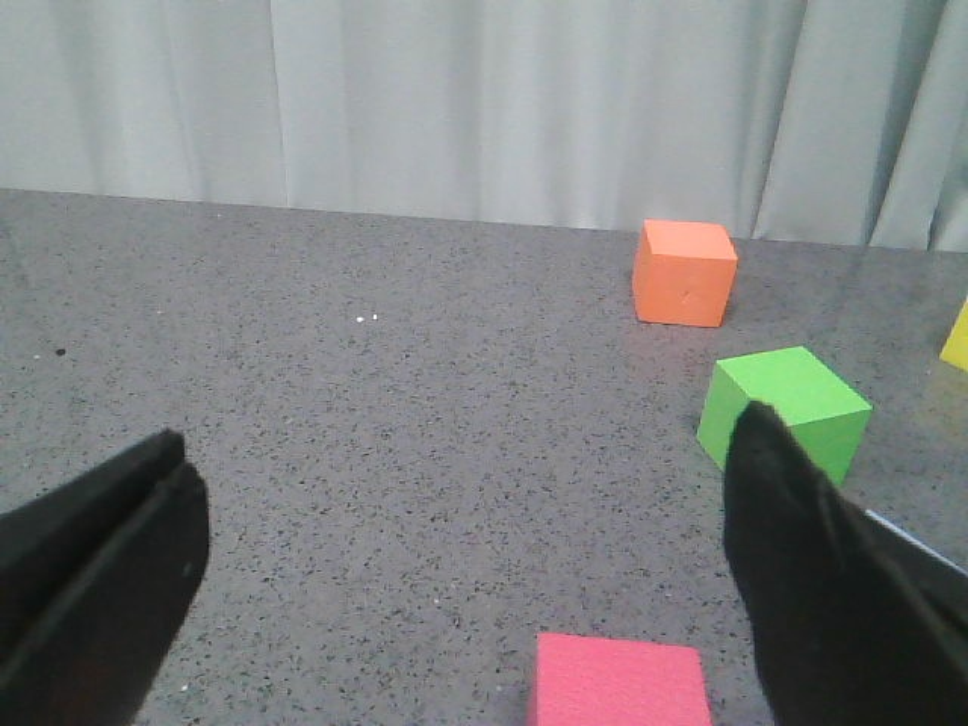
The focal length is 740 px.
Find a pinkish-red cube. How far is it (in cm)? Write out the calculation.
Pixel: (623, 681)
Edges: (534, 679), (704, 679)
Span in the image = 704 − 534 = 170 px
Actual span ≈ 6.1 cm
Distance = focal length × actual span / span in the image = 740 × 6.1 / 170 = 26.6 cm
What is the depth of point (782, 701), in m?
0.089
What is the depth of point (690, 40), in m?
0.613
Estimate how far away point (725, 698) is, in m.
0.328
